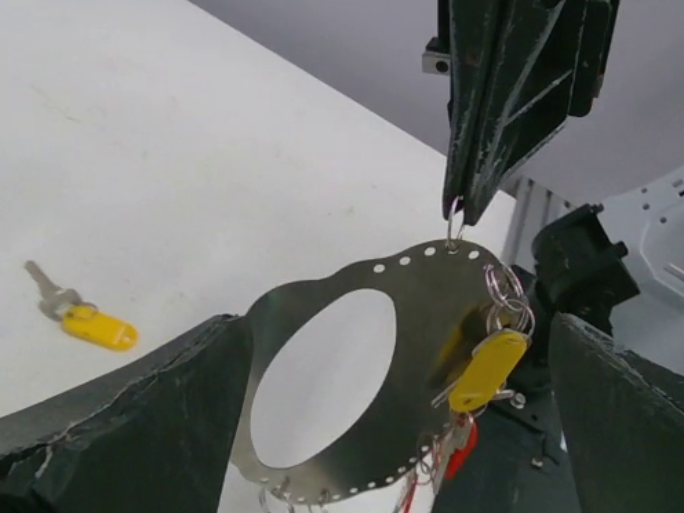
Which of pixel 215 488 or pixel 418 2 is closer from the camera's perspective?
pixel 215 488

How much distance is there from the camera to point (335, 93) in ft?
2.463

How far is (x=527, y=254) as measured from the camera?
2.215 feet

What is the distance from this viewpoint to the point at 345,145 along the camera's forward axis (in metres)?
0.679

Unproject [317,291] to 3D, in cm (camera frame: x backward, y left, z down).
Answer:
(-24.1, 0.9, 1.4)

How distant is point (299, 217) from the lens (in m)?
0.573

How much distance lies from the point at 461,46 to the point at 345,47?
0.616 meters

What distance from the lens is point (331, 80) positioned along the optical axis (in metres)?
0.825

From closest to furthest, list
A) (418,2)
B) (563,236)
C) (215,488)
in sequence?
(215,488) < (563,236) < (418,2)

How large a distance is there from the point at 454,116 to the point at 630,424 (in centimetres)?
14.6

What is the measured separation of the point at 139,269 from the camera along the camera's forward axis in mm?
467

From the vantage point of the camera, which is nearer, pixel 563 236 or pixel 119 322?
pixel 119 322

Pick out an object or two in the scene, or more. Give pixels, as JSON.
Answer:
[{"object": "keyring", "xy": [418, 333]}]

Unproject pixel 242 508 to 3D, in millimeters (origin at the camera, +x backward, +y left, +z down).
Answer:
(-376, 61, 155)

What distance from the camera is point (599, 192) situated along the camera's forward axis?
0.779 meters

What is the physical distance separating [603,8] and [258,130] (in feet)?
1.508

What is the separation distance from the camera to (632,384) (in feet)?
0.302

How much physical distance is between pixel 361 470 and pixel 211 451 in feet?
0.595
